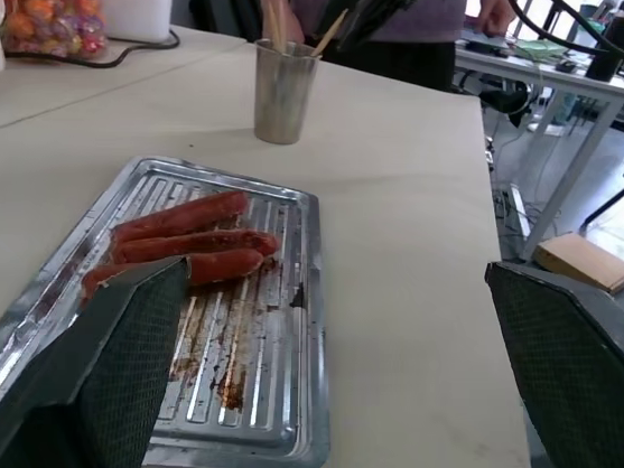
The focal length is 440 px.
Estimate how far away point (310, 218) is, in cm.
30.3
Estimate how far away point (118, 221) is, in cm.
26.0
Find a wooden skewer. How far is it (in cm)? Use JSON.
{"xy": [332, 31], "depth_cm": 36.3}
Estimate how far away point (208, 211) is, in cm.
26.1
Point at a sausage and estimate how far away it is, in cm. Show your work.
Position in the image: (149, 250)
Edges: (113, 249), (277, 241)
Apparent span = √((277 - 113)² + (249 - 241)²) = 164 px
Real span ≈ 8.8 cm
Distance = focal length × real span / apparent span = 440 × 8.8 / 164 = 23.6 cm
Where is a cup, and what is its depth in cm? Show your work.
Position in the image: (283, 74)
Edges: (285, 144), (287, 43)
Apparent span = √((287 - 285)² + (144 - 43)²) = 101 px
Real span ≈ 9.5 cm
Distance = focal length × real span / apparent span = 440 × 9.5 / 101 = 41.4 cm
